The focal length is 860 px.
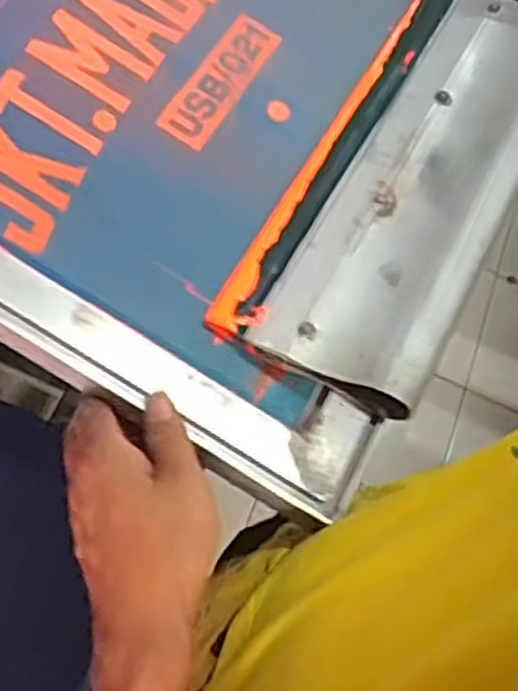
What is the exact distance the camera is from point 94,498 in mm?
392

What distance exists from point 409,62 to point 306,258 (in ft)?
0.600

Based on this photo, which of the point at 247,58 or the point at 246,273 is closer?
the point at 246,273

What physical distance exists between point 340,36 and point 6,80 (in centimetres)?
23.5

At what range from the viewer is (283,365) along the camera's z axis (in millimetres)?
476

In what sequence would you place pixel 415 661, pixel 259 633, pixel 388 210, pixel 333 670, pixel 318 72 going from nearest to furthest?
pixel 415 661 < pixel 333 670 < pixel 259 633 < pixel 388 210 < pixel 318 72

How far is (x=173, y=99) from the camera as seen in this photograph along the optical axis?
1.775ft

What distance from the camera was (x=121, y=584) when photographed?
36.9 centimetres

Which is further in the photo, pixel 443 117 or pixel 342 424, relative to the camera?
pixel 443 117

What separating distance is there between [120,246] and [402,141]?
0.194 meters

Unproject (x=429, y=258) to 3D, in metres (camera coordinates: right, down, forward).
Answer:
(0.099, -0.051, 0.494)

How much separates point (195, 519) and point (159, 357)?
0.339ft

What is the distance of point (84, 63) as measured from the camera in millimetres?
533

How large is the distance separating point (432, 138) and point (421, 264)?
0.101 m

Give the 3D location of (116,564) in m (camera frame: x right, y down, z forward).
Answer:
(-0.061, 0.095, 0.372)

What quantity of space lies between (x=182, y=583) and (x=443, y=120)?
0.344 m

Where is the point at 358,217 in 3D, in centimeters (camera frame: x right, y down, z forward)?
(6.0, -7.7, 51.5)

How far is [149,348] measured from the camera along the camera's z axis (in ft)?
1.470

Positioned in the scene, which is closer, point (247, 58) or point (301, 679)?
point (301, 679)

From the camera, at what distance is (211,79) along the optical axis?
21.79 inches

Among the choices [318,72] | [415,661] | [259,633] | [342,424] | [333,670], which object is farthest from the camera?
[318,72]

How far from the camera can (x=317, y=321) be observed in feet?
1.564

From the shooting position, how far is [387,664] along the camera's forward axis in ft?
1.060
